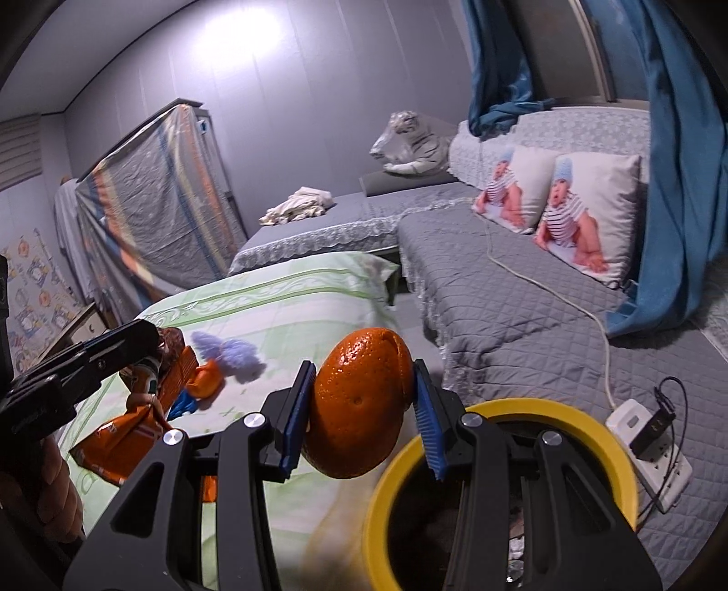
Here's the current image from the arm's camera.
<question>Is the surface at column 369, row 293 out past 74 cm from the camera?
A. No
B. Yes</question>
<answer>A.</answer>
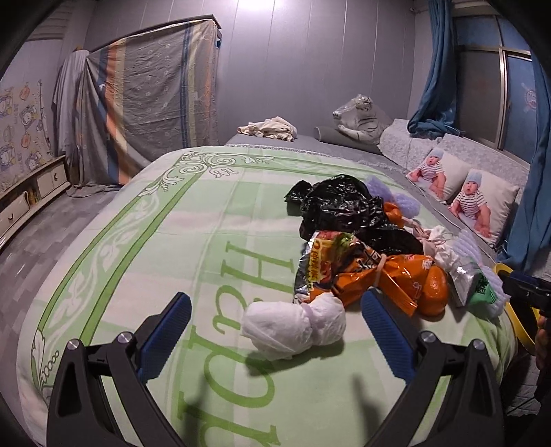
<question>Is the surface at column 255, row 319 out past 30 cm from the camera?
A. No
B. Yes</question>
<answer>A.</answer>
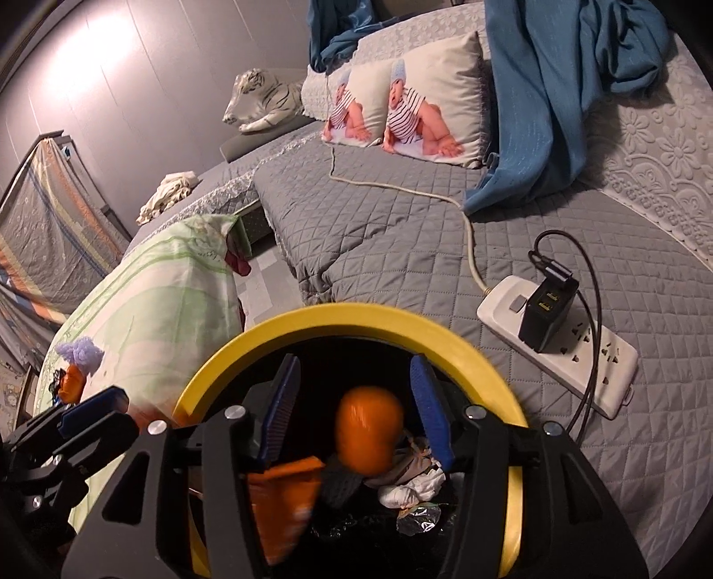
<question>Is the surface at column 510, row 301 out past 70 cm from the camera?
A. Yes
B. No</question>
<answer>B.</answer>
